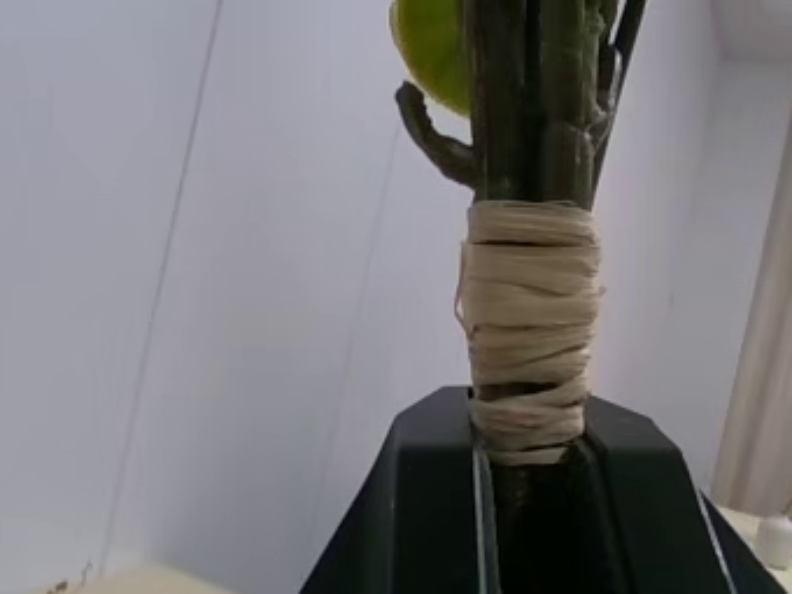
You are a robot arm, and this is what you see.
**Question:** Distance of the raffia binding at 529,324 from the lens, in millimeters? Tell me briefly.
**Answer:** From the viewpoint of this photo, the raffia binding at 529,324 is 78 millimeters away.

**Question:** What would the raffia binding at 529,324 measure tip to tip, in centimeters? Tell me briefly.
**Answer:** At full length, the raffia binding at 529,324 measures close to 2 centimeters.

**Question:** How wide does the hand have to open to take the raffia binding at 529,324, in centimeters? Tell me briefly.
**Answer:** The estimated width of the raffia binding at 529,324 is 1 centimeter.

